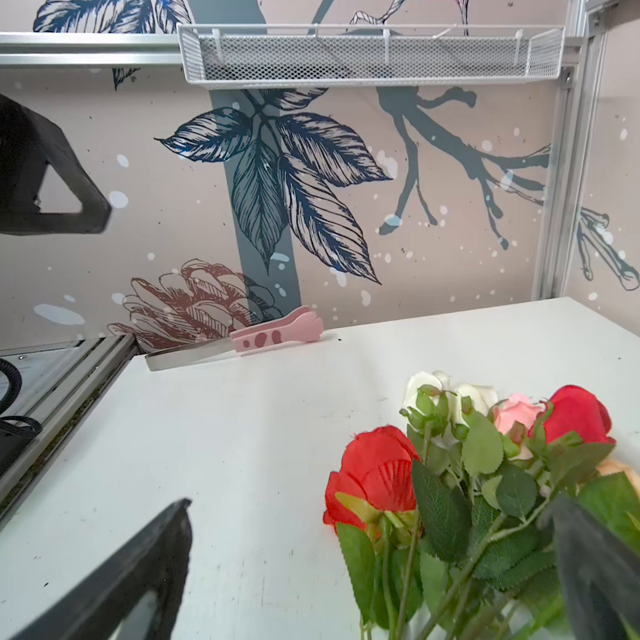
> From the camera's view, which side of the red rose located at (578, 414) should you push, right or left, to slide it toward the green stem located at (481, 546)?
right
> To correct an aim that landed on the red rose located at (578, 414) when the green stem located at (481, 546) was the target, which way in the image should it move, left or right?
left
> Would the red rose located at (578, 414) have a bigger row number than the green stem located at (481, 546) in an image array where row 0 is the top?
no
